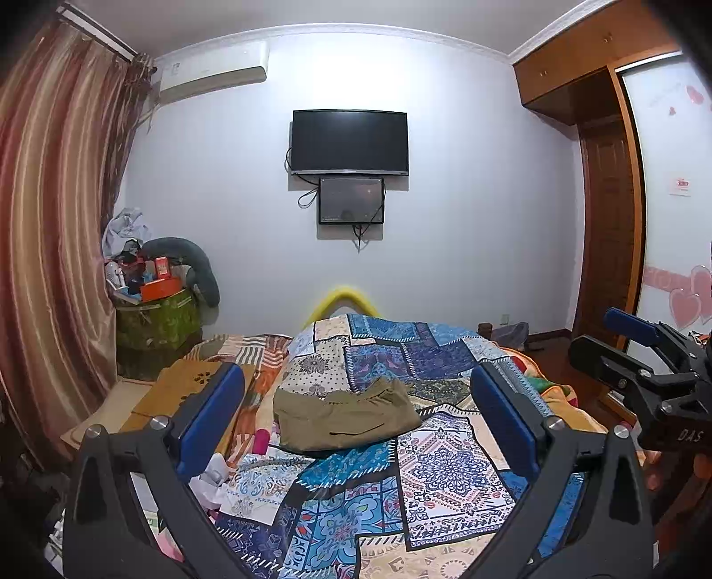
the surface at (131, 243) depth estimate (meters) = 1.33
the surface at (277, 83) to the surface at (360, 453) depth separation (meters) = 0.93
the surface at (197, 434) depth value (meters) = 0.07
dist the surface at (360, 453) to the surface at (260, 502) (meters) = 0.22
